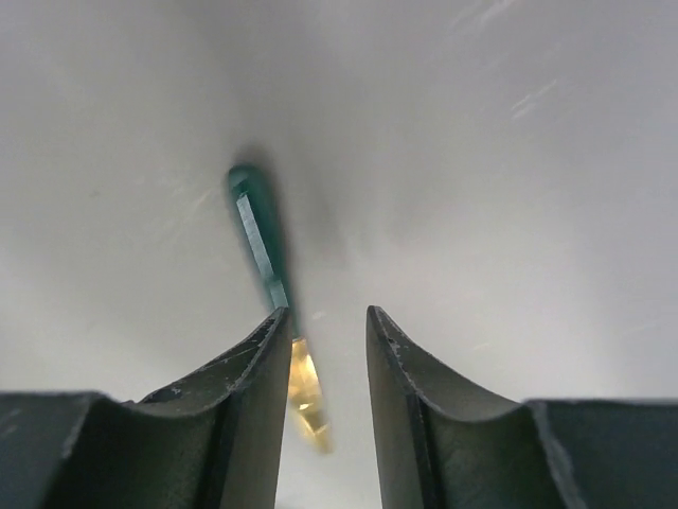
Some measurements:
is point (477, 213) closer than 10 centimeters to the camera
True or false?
false

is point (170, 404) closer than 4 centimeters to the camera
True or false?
false

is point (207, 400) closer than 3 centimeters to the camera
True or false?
false

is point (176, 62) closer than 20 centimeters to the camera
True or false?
true

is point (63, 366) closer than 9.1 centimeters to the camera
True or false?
false

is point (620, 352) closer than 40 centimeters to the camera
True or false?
true

